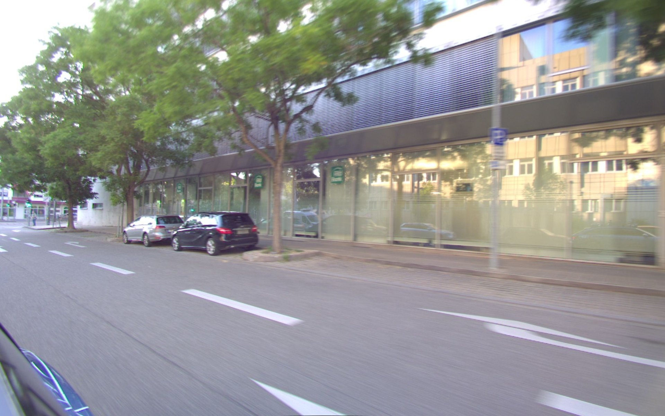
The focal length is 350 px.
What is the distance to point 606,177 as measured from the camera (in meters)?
9.02

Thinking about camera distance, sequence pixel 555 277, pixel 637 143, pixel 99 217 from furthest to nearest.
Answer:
pixel 99 217, pixel 637 143, pixel 555 277

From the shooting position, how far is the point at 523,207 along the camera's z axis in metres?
10.1

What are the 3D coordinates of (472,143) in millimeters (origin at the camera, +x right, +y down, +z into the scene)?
(4667, -1992, 11141)

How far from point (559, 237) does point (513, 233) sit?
3.74ft

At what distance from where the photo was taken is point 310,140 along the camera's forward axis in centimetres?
1322

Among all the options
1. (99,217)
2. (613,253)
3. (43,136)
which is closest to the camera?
(613,253)

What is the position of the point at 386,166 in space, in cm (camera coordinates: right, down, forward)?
(231, -153, 1358)

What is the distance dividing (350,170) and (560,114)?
25.4 ft

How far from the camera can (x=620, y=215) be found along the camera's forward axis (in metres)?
8.69

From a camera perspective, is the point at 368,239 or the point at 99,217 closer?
the point at 368,239

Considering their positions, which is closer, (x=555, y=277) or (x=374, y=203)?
(x=555, y=277)

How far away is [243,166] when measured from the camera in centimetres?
1860

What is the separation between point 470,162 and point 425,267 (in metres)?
6.35

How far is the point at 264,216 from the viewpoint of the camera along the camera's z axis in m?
18.3

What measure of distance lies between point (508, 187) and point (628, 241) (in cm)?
314

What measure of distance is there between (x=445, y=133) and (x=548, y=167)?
3.03 m

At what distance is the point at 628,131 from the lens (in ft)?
30.3

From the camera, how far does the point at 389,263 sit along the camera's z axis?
9.60 metres

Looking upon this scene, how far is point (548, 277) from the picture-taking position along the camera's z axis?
23.4 feet

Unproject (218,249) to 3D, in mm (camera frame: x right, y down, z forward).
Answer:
(-3764, 1446, 11990)

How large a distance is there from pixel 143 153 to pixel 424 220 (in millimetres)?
14260

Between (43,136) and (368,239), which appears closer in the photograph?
(368,239)
